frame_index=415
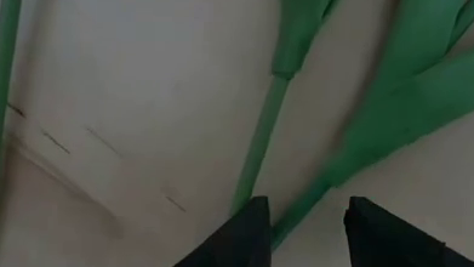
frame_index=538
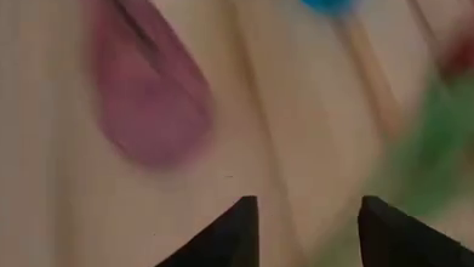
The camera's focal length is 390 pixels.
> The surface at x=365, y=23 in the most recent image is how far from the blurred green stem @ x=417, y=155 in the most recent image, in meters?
0.107 m
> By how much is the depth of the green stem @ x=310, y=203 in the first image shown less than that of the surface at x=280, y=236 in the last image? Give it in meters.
0.112 m
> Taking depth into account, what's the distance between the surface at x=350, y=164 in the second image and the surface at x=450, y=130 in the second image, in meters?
0.073 m
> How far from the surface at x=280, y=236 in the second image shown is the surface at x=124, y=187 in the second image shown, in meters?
0.094 m
